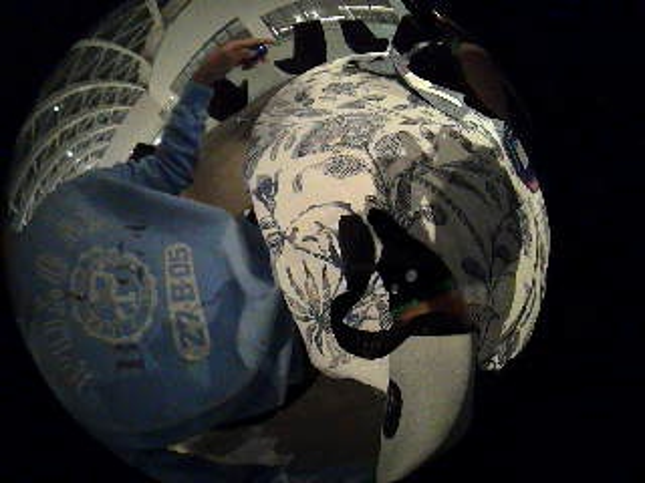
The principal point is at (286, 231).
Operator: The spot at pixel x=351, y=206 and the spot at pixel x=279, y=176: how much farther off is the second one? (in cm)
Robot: Estimated 5.3 centimeters.
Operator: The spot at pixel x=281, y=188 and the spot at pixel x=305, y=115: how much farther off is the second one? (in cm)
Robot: Estimated 5.0 centimeters.
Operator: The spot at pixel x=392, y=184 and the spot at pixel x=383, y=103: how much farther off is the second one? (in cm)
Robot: Estimated 4.5 centimeters.
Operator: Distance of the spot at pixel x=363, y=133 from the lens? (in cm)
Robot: Roughly 15.0 centimeters.
